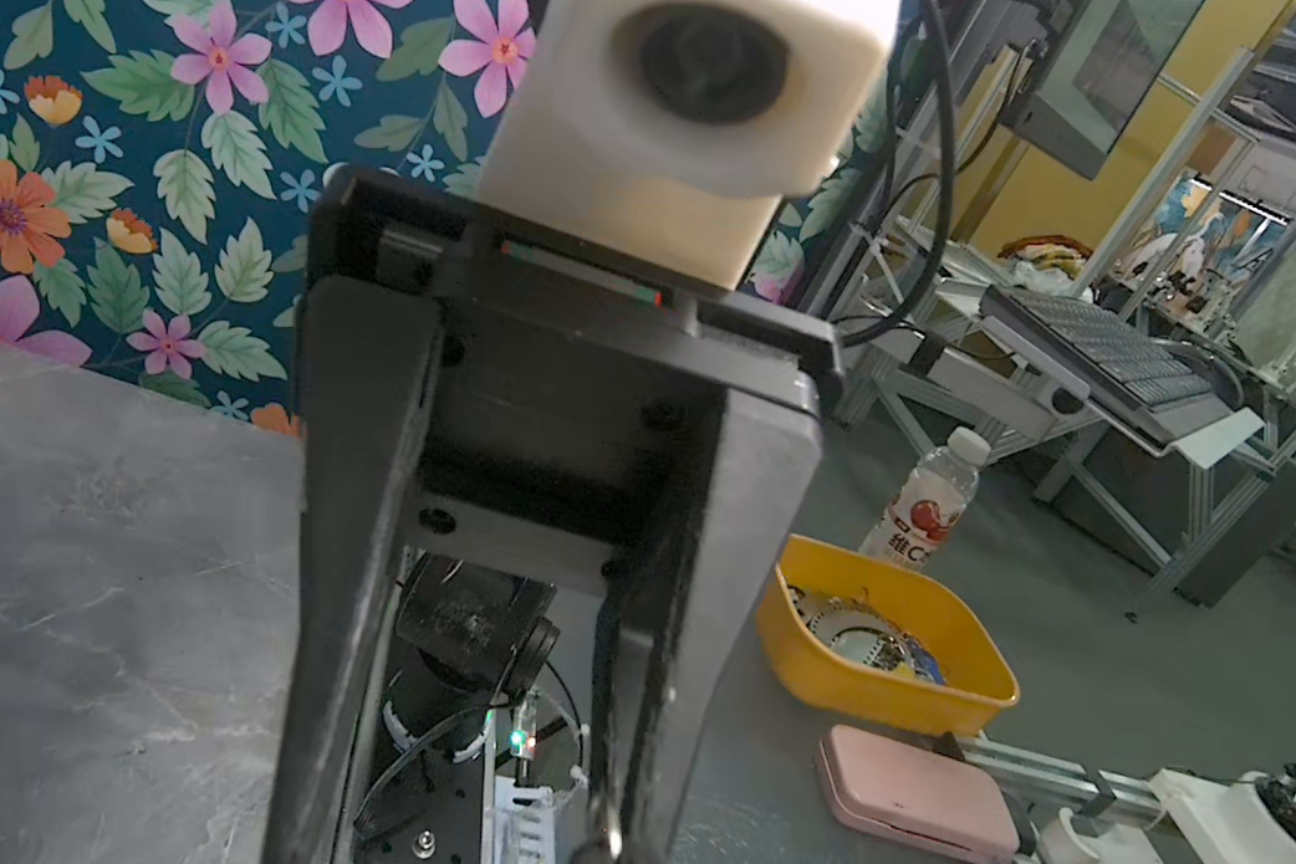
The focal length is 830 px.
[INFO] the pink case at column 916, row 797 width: 0.07 meters
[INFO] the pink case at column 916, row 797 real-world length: 0.17 meters
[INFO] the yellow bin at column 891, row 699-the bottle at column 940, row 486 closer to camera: the yellow bin
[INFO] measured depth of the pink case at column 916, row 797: 0.65 meters
